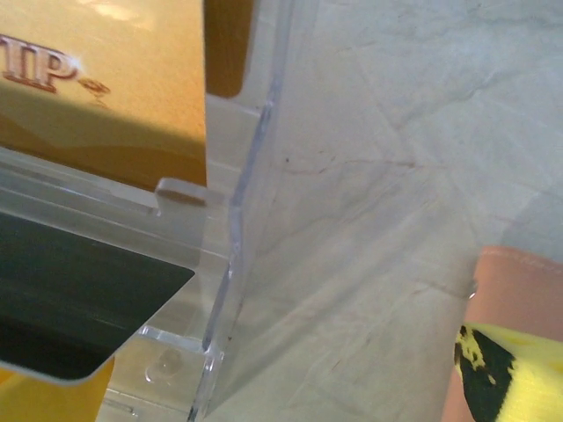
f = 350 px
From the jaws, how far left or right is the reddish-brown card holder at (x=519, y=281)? 77 mm right
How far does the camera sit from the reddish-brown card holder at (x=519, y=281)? 111 mm
